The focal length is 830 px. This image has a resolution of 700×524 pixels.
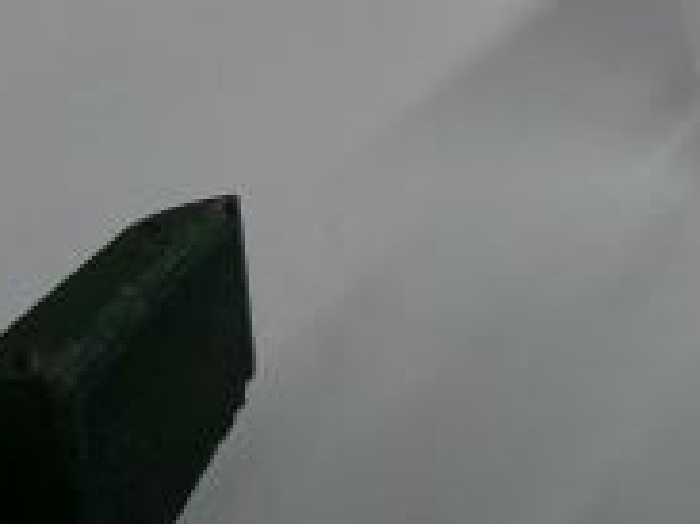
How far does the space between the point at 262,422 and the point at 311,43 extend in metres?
0.111

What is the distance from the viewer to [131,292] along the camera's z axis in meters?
0.079

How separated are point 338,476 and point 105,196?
0.093 m

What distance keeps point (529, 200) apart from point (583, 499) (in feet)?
0.234

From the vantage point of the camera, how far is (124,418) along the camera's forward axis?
0.076 metres

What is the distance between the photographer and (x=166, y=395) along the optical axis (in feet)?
0.271

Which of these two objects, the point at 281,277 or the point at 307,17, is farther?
the point at 307,17

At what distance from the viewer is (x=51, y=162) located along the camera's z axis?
22.3 centimetres

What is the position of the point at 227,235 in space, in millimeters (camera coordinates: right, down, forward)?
(-12, -3, 92)

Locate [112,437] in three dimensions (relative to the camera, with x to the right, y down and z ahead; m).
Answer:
(-0.019, 0.014, 0.074)

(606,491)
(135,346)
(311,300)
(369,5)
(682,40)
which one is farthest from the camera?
(369,5)

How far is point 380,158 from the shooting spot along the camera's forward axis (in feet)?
0.684

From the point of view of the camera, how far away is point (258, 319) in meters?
0.189

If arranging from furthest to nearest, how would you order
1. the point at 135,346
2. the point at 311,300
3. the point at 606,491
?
the point at 311,300
the point at 606,491
the point at 135,346

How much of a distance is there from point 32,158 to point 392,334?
0.106 m

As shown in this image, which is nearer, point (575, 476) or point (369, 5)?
point (575, 476)

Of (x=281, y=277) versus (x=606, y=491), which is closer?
(x=606, y=491)

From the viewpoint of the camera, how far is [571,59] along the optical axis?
21.9cm

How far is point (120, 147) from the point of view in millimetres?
223

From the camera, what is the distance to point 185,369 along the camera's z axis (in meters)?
0.086

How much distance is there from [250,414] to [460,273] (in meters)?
0.053

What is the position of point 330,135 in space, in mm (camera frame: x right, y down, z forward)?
(-4, -32, 215)

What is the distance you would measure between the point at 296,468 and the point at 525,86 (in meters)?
0.113
